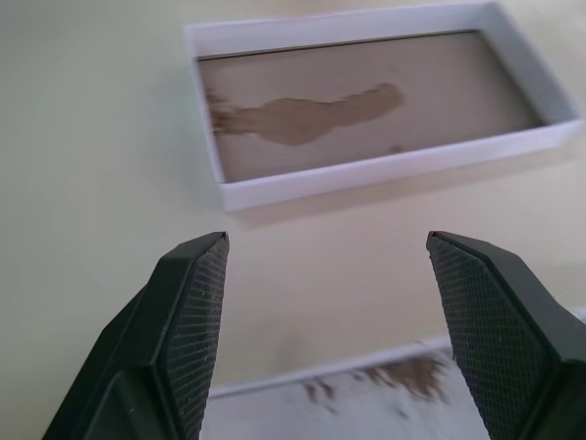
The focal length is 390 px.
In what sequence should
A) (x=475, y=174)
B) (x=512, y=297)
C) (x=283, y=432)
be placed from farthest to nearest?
(x=475, y=174) → (x=283, y=432) → (x=512, y=297)

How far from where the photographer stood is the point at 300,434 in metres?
0.136

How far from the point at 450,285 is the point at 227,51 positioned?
19.0cm

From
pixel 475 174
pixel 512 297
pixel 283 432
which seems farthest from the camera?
pixel 475 174

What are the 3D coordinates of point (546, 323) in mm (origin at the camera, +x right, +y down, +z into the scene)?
(41, 17, 61)

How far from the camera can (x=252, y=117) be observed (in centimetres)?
20.5

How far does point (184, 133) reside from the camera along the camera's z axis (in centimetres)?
19.5

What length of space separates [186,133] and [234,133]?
0.079 ft

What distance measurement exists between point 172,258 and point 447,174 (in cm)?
16.2

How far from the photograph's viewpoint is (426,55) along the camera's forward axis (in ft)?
0.788

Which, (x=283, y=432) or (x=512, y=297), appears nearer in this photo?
(x=512, y=297)

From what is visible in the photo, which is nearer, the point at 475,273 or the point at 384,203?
the point at 475,273

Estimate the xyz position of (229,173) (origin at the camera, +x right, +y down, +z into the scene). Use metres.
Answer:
(-0.031, -0.022, 0.186)

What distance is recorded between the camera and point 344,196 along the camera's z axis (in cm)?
18.5

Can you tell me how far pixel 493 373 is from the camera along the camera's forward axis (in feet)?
0.234

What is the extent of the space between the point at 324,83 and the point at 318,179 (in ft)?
0.241

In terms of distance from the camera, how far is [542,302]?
65 millimetres

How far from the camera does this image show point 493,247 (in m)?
0.081

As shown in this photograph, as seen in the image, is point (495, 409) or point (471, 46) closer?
point (495, 409)

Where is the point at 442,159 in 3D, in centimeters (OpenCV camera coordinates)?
(7.5, -3.0, 19.4)

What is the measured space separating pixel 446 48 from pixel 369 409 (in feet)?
0.713

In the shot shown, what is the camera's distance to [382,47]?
240 millimetres

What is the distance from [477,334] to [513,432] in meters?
0.018
